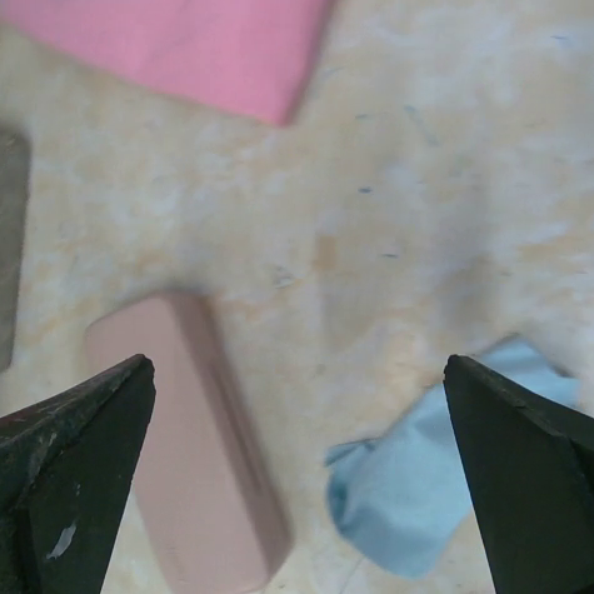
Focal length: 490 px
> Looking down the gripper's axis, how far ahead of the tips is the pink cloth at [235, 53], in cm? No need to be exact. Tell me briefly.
16 centimetres forward.
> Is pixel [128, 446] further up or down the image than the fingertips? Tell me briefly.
In the image, pixel [128, 446] appears further down.
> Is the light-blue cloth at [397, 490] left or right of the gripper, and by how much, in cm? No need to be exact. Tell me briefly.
Roughly 4 centimetres to the right for the light-blue cloth at [397, 490].
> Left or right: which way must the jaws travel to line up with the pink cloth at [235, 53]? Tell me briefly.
My answer: left.
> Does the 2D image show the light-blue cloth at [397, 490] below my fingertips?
Yes.
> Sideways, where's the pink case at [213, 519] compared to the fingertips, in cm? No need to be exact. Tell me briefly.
Best guess: 5 centimetres to the left.
